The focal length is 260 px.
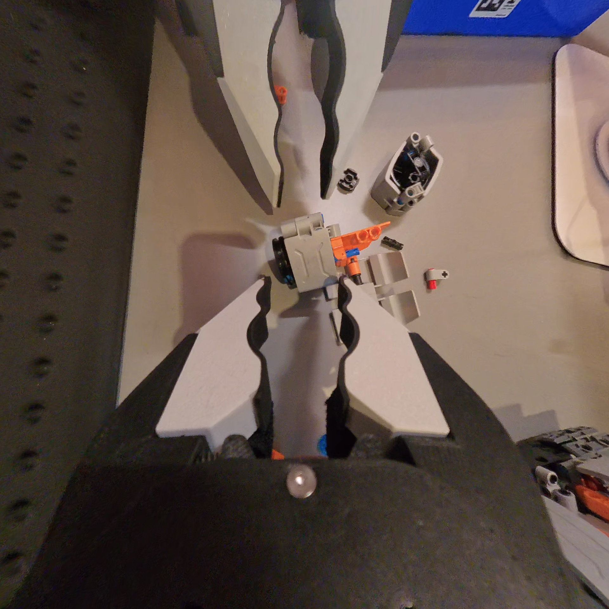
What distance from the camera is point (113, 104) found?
154 mm

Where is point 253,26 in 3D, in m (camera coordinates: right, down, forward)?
(-0.019, -0.104, 0.096)

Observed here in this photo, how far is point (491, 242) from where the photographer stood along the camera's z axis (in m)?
0.214

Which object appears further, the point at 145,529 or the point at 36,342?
the point at 36,342

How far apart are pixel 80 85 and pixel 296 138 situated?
0.132 meters

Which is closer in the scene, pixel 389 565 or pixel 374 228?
pixel 389 565

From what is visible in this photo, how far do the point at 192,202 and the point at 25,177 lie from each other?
0.269ft

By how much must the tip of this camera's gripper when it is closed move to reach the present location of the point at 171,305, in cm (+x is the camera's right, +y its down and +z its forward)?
(-8.5, 1.6, 0.9)

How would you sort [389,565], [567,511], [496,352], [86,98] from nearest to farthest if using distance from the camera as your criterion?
[389,565]
[567,511]
[86,98]
[496,352]

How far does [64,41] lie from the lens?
0.149 metres

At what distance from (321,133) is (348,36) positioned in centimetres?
9.4

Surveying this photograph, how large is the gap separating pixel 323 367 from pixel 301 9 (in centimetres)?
19.3

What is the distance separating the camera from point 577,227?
0.229 metres

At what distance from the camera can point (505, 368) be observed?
0.202 metres

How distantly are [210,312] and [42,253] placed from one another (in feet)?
0.291

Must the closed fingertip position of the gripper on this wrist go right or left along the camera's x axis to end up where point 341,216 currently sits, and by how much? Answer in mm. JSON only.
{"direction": "right", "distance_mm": 27}

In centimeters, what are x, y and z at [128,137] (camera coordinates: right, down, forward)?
(-10.9, -10.3, 15.8)

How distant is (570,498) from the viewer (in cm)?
13.9

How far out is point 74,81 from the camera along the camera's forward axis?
5.81 inches

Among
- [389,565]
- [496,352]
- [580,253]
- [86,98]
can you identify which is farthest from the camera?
[580,253]

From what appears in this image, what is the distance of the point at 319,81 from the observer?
0.484 ft

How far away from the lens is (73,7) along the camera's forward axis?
6.00 inches

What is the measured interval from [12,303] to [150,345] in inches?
2.56

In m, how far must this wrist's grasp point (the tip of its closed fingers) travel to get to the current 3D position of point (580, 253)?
0.255

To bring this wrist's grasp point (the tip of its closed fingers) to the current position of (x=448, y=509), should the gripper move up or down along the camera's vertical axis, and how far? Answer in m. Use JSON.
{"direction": "down", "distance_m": 0.052}

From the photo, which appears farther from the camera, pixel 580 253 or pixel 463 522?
pixel 580 253

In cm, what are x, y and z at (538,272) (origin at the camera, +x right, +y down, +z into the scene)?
(20.1, -2.7, 21.9)
